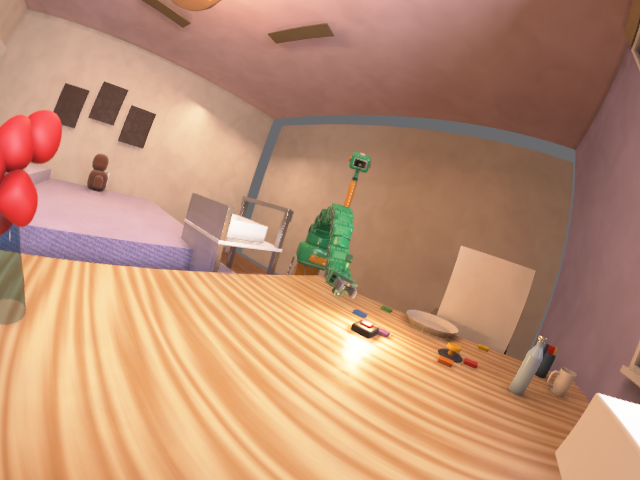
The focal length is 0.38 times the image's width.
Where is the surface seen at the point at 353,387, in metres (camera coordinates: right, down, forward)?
(0.068, 0.299, 0.434)

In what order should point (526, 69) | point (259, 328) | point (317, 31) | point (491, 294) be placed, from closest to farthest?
1. point (259, 328)
2. point (491, 294)
3. point (526, 69)
4. point (317, 31)

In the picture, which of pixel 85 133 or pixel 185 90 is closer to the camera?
pixel 85 133

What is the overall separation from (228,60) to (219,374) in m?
3.39

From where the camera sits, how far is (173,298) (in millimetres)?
545

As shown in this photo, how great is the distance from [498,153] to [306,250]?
8.564 ft

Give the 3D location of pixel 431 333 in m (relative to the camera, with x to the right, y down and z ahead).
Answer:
(0.454, 0.380, 0.880)

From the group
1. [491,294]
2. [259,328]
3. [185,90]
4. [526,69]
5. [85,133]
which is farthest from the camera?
[185,90]

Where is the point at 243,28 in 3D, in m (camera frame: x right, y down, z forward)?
(-0.764, -2.113, 1.728)

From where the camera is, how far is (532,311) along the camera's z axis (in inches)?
75.16

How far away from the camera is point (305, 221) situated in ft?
12.76

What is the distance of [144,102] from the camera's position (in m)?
2.43

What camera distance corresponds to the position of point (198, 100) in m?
3.06

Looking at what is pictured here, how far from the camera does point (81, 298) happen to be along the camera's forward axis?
336 mm

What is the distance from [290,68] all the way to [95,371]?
10.238 ft

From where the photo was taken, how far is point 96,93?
5.998 ft

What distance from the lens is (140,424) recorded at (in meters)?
0.18

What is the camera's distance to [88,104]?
1.80m

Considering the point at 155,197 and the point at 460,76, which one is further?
the point at 155,197

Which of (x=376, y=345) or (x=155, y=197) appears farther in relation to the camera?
(x=155, y=197)

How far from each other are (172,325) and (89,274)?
0.30 m

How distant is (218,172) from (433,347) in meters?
3.99

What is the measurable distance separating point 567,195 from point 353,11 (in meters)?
2.90
